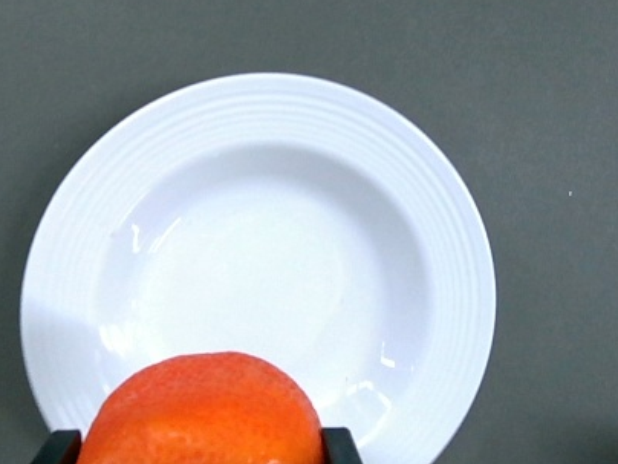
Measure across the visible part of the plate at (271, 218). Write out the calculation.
Physical size: about 21.6 cm
Opposite edges: (38, 228), (495, 308)
Size in pixels = sqrt((495 - 38)^2 + (308 - 228)^2) = 464 px
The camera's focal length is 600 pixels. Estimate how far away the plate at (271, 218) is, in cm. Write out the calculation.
Distance = focal length * physical size / size in pixels = 600 * 21.6 / 464 = 27.9 cm
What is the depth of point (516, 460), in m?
0.335
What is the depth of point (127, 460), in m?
0.127
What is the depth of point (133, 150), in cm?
25.5
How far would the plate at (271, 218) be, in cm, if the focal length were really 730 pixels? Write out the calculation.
Distance = focal length * physical size / size in pixels = 730 * 21.6 / 464 = 34.0 cm
